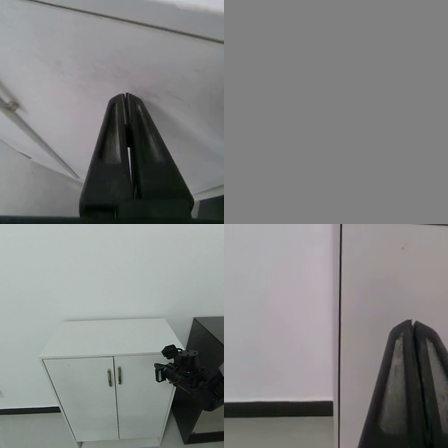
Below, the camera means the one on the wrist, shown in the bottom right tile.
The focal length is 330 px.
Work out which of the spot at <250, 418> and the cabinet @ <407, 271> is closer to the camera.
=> the cabinet @ <407, 271>
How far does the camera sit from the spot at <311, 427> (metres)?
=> 1.186 metres
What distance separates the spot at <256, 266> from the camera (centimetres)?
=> 86.9 centimetres
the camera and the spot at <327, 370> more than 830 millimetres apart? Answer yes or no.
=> yes
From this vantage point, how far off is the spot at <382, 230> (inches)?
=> 18.6 inches
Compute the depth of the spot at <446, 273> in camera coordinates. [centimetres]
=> 51.6 centimetres
